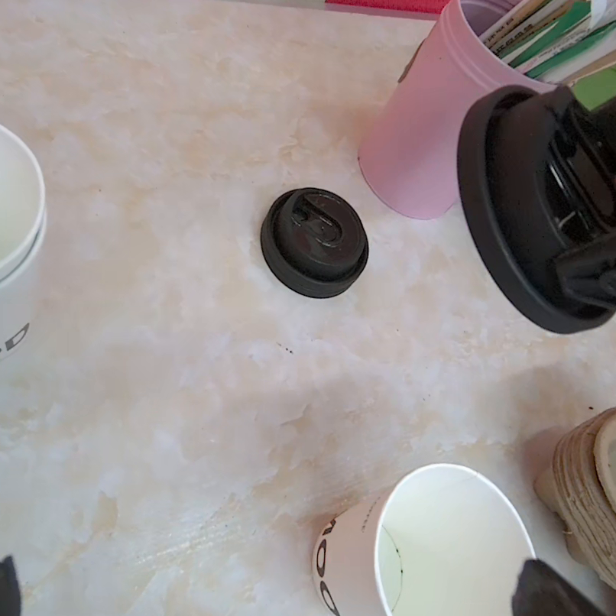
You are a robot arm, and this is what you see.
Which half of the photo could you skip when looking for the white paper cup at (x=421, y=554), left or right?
Left
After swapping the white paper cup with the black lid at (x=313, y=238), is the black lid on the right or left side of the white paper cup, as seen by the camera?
Right
